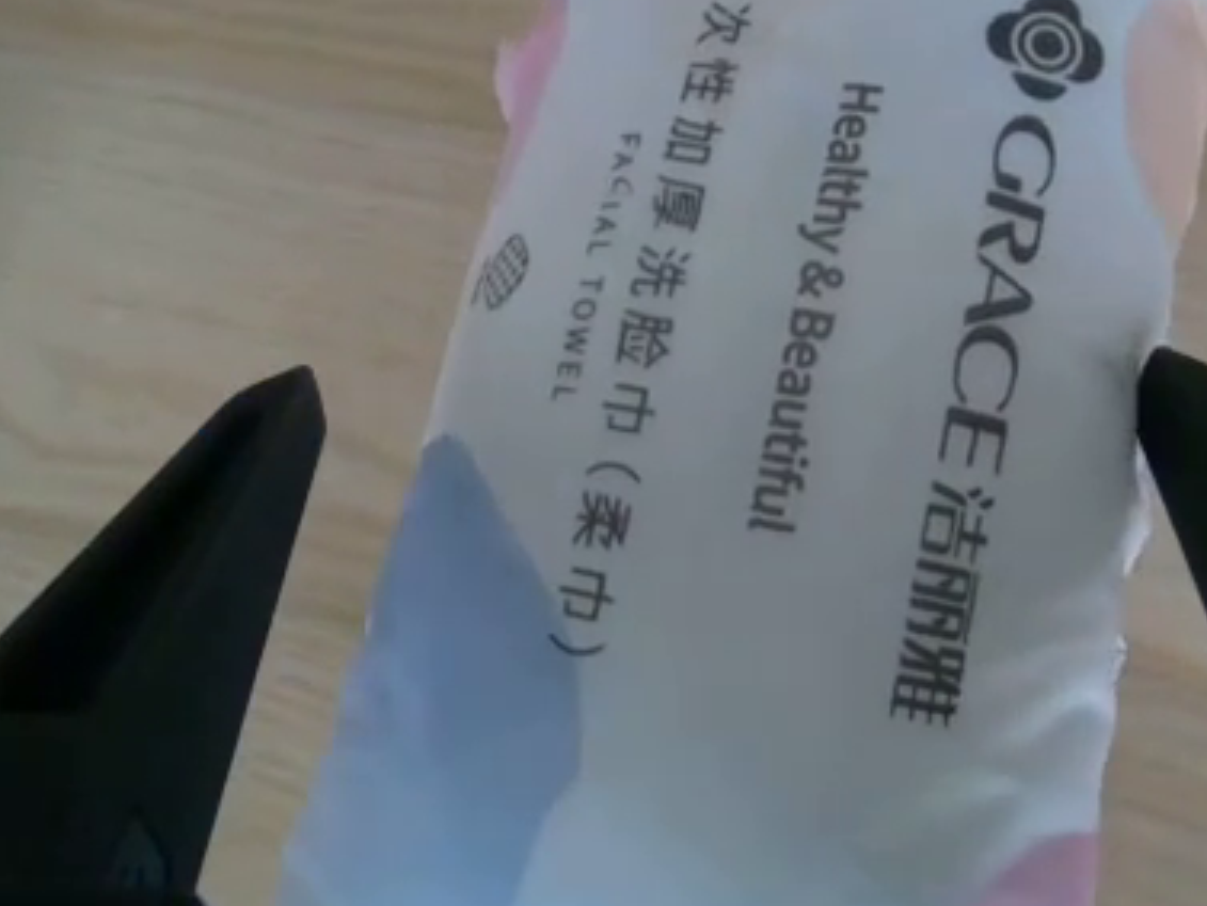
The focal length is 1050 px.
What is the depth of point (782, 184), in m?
0.114
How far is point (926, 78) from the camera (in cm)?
11.6
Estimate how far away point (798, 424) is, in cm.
10.8
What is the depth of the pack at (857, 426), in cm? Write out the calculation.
Physical size ≈ 7.9 cm
Edge pixels: (443, 362), (1143, 470)
Size in pixels = sqrt((1143 - 443)^2 + (470 - 362)^2) = 708 px
Distance = focal length * physical size / size in pixels = 1050 * 7.9 / 708 = 11.7 cm
